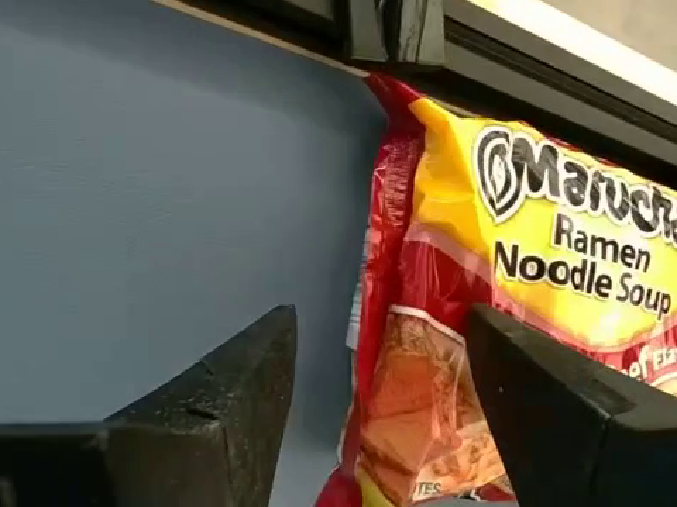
(1) I'm teleoperating. How do I nudge the gripper in its own frame to get to the black table rail at (x=577, y=71)? (in m) Roughly is fine. Answer in JSON. Use signs: + is left and down and forward.
Solution: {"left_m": -0.07, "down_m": -0.06, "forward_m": 0.07}
